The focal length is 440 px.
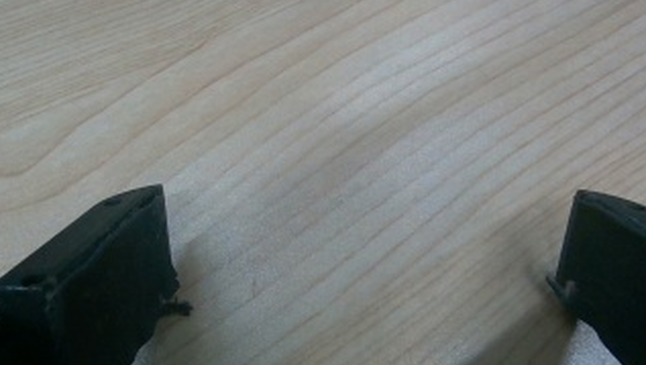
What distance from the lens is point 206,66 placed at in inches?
5.10

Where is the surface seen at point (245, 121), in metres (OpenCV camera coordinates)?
(-0.021, -0.017, 0.123)

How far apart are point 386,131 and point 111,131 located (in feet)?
0.249

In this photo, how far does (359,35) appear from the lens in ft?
0.437

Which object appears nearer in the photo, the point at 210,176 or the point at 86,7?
the point at 210,176

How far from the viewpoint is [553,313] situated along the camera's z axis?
0.101m

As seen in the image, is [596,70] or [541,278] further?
[596,70]

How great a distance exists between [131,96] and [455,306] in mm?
104

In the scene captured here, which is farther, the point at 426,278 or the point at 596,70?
the point at 596,70

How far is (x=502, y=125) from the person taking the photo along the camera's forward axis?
12.2cm

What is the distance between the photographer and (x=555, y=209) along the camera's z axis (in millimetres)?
112

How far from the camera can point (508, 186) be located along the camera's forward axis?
0.115 m

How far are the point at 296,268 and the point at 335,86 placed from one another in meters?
0.053

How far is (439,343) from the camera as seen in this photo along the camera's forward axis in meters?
0.098

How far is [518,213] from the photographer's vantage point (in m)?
0.112

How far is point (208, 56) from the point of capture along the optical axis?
0.130 meters

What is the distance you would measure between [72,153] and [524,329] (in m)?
0.123

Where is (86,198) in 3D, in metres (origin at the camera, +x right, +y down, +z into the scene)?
(-0.061, 0.004, 0.114)

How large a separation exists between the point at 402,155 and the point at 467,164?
17 mm

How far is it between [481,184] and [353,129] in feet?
0.121

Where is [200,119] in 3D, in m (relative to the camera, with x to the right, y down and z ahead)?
(-0.034, -0.018, 0.123)
